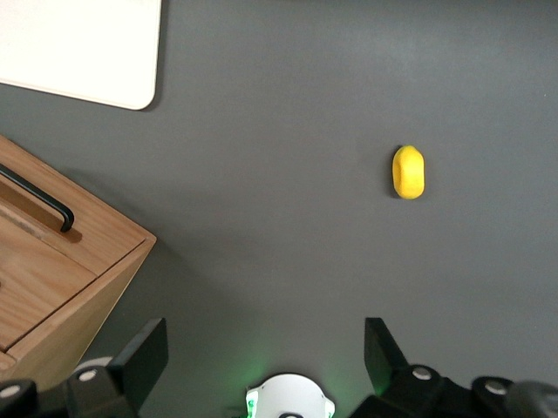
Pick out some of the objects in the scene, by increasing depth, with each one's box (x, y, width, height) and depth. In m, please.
wooden drawer cabinet: [0, 136, 155, 254]; 0.400 m
yellow oval object: [392, 145, 33, 54]; 0.504 m
white board: [0, 0, 161, 110]; 0.520 m

